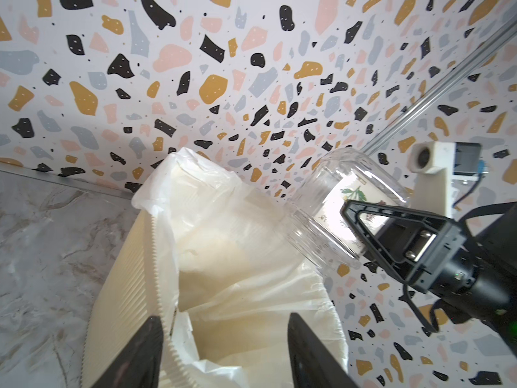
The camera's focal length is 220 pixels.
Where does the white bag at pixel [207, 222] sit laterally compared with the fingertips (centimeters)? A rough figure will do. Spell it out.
Left by three centimetres.
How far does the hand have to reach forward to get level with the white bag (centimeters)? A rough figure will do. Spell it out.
Twenty-three centimetres.
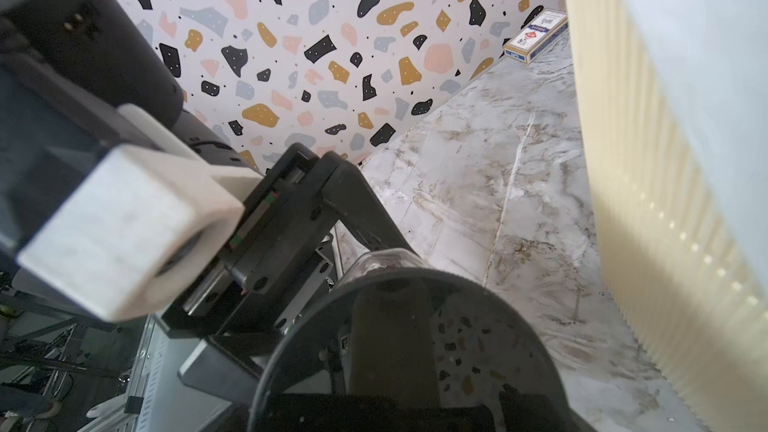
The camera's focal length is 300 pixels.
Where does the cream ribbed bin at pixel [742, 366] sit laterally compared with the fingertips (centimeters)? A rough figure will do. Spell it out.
Right by fourteen centimetres.
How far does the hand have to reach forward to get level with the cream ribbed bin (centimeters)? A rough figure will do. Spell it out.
Three centimetres.
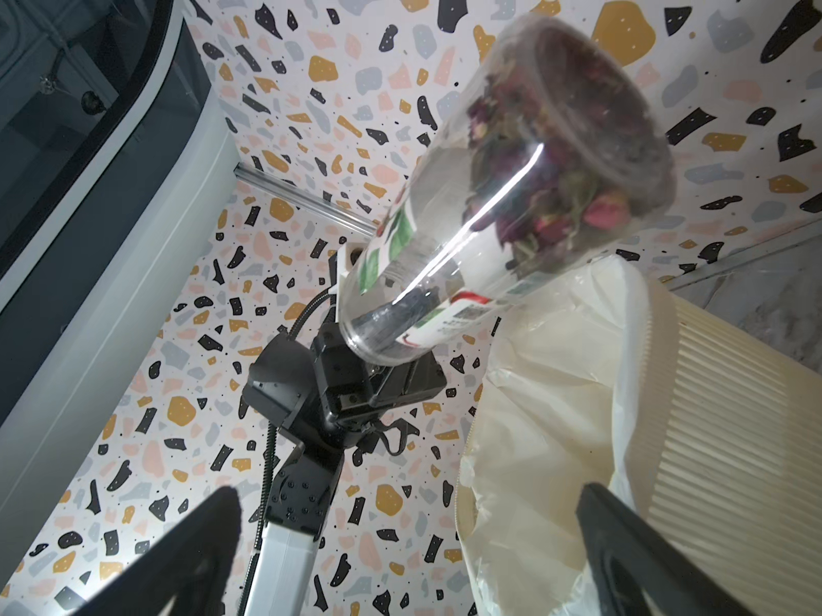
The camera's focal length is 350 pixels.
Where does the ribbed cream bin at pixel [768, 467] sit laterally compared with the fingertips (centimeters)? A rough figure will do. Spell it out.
Right by twenty centimetres.
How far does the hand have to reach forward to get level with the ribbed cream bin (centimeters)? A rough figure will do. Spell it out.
Seven centimetres.
